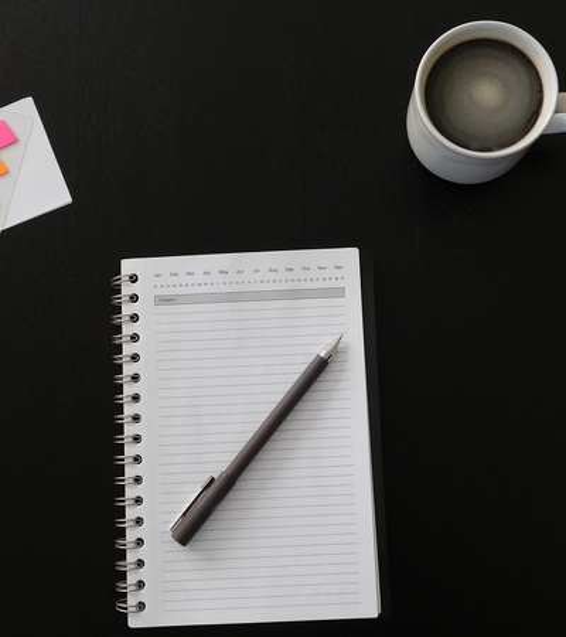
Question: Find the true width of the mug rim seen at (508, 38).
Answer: 7.4 centimetres.

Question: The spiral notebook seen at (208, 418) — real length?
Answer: 20.6 centimetres.

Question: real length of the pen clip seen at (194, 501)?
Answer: 3.9 centimetres.

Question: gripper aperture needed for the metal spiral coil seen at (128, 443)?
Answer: 1.3 centimetres.

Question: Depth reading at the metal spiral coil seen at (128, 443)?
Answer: 60.9 centimetres.

